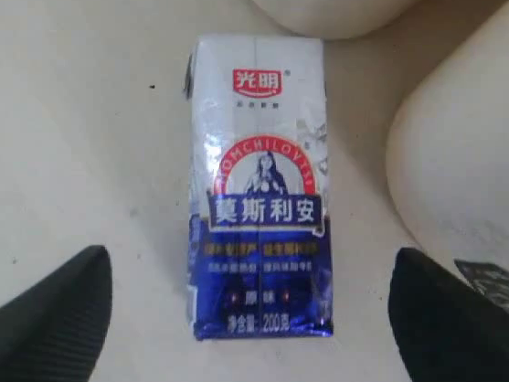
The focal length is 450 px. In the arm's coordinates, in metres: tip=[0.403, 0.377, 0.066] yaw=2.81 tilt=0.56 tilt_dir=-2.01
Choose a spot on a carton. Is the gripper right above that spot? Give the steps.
Carton: pixel (259, 195)
Spot straight below the gripper: (251, 272)
Error right in the image ≈ 0.002 m
Error up in the image ≈ 0.025 m
Image right, in the arm's axes = (cos(yaw), sin(yaw)) = (cos(2.81), sin(2.81)) = (-0.946, 0.326)
Image up, in the arm's axes = (-sin(yaw), cos(yaw)) = (-0.326, -0.946)
Move = error right * image right + error up * image up = 0.002 * (-0.946, 0.326) + 0.025 * (-0.326, -0.946) = (-0.010, -0.023) m
Target = tip + move = (0.403, 0.377) + (-0.010, -0.023) = (0.393, 0.354) m
Distance to move = sqrt((-0.010)^2 + (-0.023)^2) = 0.025 m
Lined up (within 0.02 m)? 0.025 >= 0.02, so no
